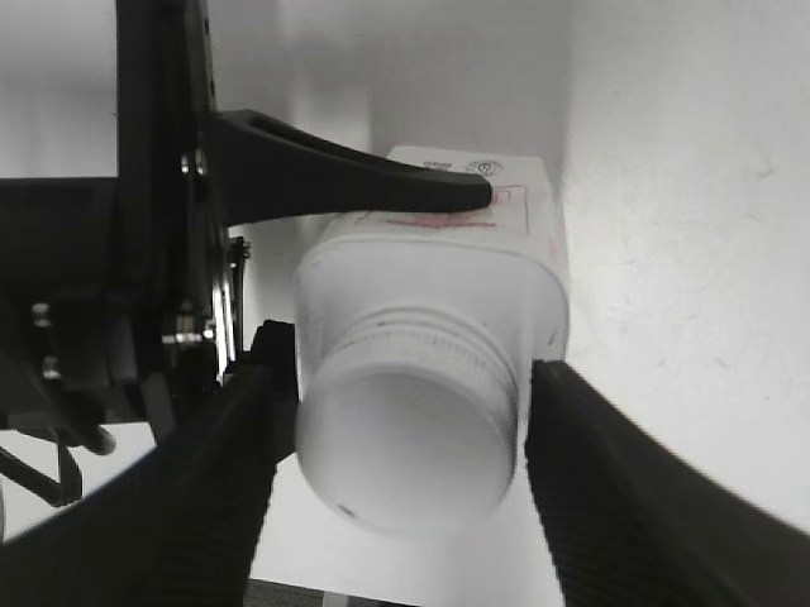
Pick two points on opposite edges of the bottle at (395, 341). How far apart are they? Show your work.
True size ≈ 5.6 cm
Opposite edges: (298, 341), (566, 341)
Size in the image = 566 - 298 = 268 px
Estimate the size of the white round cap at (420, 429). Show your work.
True size ≈ 3.8 cm
Opposite edges: (299, 418), (516, 439)
Size in the image = √((516 - 299)² + (439 - 418)²) = 218 px
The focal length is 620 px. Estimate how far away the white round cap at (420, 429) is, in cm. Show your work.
Depth = focal length × true size / size in the image = 620 × 3.8 / 218 = 10.8 cm
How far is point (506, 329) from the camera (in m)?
0.118
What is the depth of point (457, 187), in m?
0.150
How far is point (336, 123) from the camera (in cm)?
20.8
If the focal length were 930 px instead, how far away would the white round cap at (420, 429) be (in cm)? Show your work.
Depth = focal length × true size / size in the image = 930 × 3.8 / 218 = 16.2 cm
